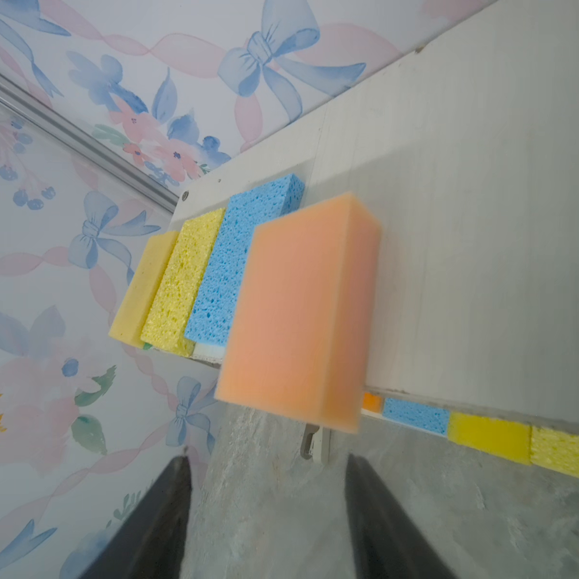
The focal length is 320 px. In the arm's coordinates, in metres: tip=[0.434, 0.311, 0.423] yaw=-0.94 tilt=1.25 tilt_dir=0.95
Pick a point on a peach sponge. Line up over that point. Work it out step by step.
Peach sponge: pixel (299, 310)
Where the gripper would land: (539, 529)
Error right in the picture ~ -0.003 m
Error up in the picture ~ 0.069 m
Picture right, in the arm's axes = (cos(yaw), sin(yaw)) = (cos(-0.94), sin(-0.94)) = (0.590, -0.808)
Picture up, in the arm's axes = (-sin(yaw), cos(yaw)) = (0.808, 0.590)
Move = error right * picture right + error up * picture up = -0.003 * (0.590, -0.808) + 0.069 * (0.808, 0.590) = (0.054, 0.043) m
Goal = tip + move = (0.434, 0.311) + (0.054, 0.043) = (0.488, 0.354) m
Length of the move = sqrt(0.054**2 + 0.043**2) = 0.069 m
Lined up already (within 0.02 m)? 0.069 >= 0.02, so no
